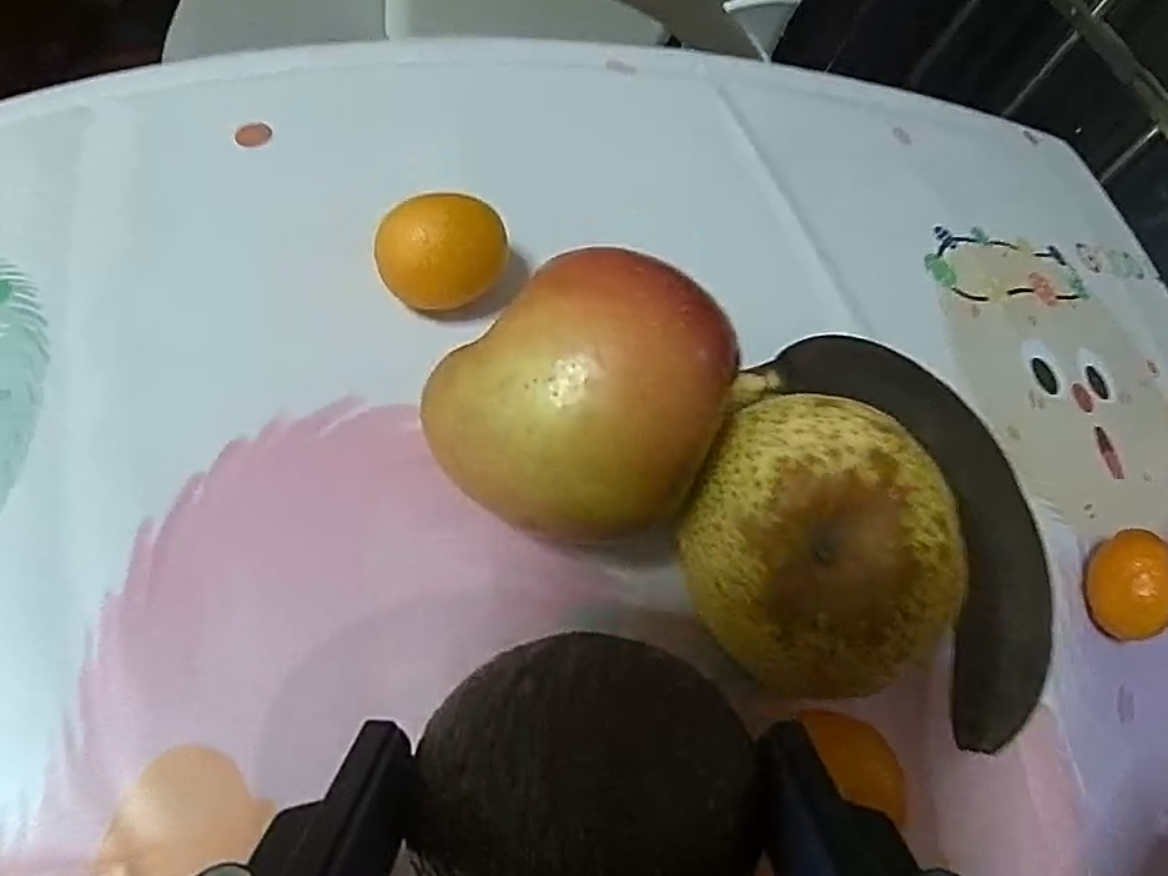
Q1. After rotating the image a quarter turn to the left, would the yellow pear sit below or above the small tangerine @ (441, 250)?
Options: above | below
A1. above

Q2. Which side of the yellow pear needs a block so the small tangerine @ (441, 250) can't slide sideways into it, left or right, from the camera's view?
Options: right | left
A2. left

